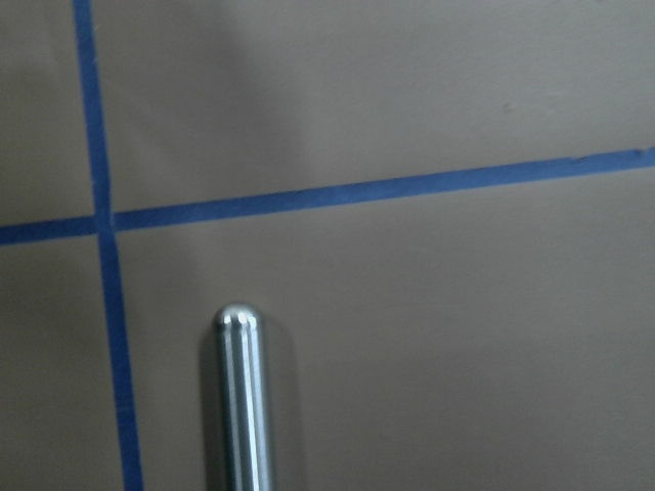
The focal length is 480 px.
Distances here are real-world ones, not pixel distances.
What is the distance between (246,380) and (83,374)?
8.6 cm

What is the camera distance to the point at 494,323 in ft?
0.748

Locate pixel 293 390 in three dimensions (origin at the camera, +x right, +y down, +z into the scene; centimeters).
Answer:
(-1.7, 6.9, 23.0)

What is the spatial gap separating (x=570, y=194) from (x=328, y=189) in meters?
0.117

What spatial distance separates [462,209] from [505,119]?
1.91 inches

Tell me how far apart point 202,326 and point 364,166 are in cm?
11.2

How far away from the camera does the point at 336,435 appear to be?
0.229 metres

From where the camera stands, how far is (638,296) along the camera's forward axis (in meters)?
0.226

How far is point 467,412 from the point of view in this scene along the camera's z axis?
22.7cm

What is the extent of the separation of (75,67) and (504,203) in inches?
8.82

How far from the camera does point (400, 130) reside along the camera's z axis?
23.3 centimetres

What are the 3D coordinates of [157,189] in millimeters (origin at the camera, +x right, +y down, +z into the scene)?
(-85, -29, 236)

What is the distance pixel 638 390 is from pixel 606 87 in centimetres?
14.6

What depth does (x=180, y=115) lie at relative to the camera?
0.778 feet

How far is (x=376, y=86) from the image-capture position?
9.22 inches

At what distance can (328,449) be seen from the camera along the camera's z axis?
0.750ft

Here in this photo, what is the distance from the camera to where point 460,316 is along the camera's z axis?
229mm

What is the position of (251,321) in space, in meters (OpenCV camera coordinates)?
(-0.035, 0.033, 0.215)
